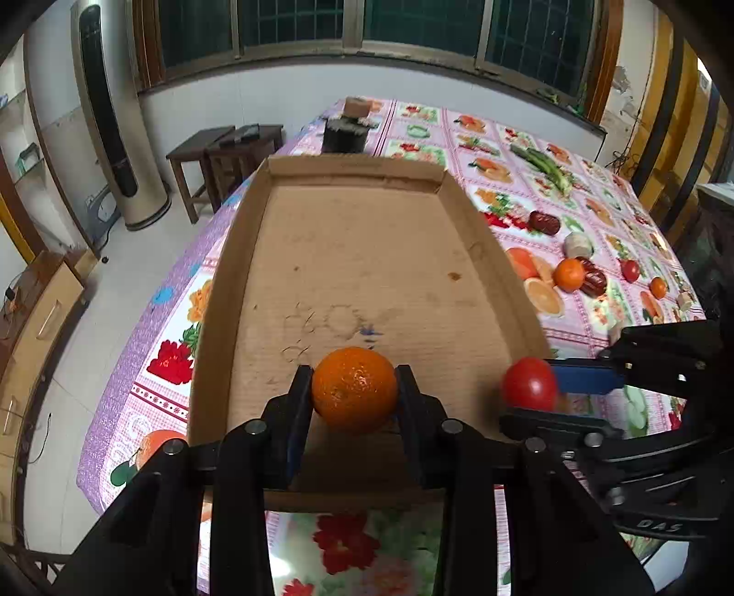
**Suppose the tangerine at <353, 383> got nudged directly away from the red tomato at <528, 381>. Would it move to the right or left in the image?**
left

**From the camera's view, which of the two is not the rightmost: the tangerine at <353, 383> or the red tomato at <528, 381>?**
the tangerine

